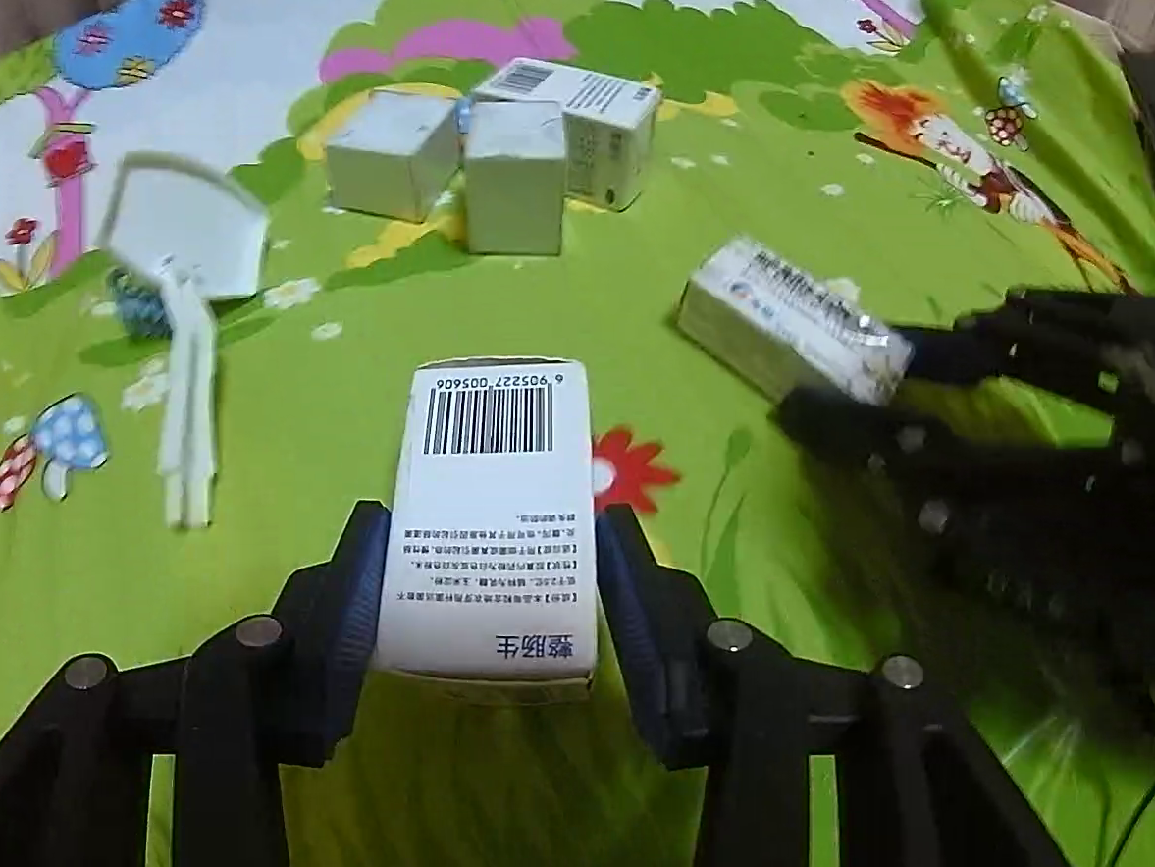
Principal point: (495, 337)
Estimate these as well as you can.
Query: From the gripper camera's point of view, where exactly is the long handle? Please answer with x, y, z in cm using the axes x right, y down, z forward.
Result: (-10.3, -2.9, 18.5)
